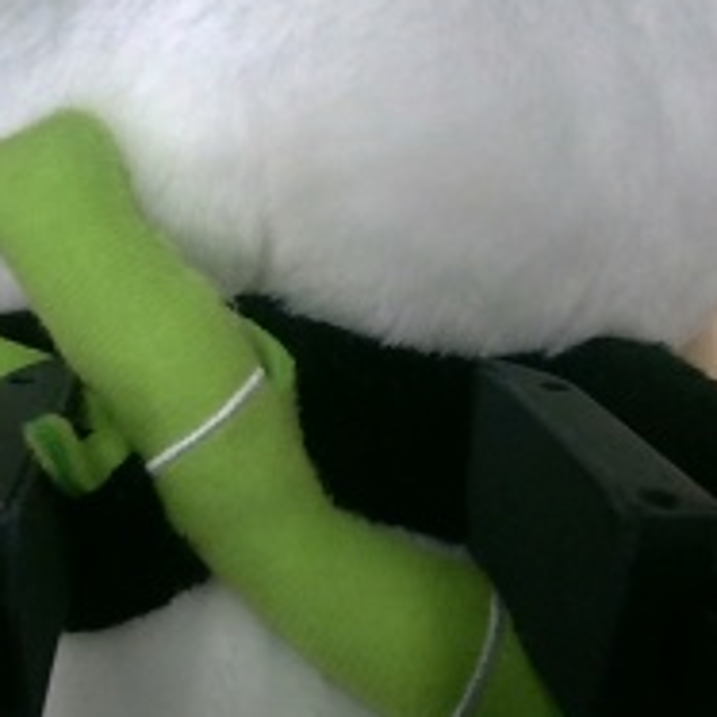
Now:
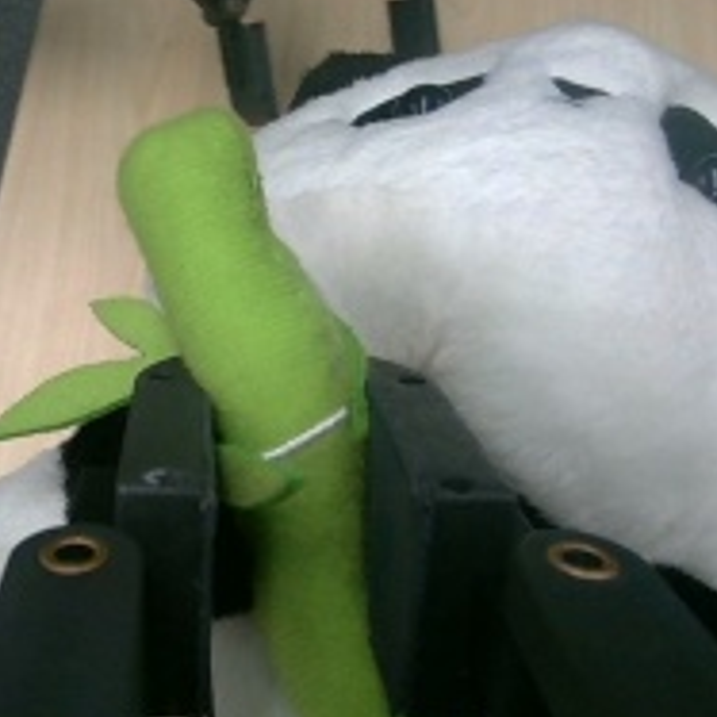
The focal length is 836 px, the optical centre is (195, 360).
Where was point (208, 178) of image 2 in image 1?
moved
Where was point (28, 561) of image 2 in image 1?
on the gripper
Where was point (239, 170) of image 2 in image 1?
moved
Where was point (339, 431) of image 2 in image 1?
moved
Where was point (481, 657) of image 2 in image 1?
on the gripper
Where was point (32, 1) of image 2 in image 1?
out of view
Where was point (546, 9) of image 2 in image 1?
out of view
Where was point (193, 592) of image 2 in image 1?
on the gripper
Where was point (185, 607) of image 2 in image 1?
on the gripper
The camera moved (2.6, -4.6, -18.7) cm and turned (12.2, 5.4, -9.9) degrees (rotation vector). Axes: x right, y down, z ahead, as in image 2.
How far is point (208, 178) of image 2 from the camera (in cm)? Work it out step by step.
Match in image 1: it moved, so can't triangulate
Depth by eye ≈ 9.6 cm
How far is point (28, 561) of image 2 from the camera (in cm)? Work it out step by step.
Match in image 1: it moves with the camera, so can't triangulate
Depth by eye ≈ 6.8 cm
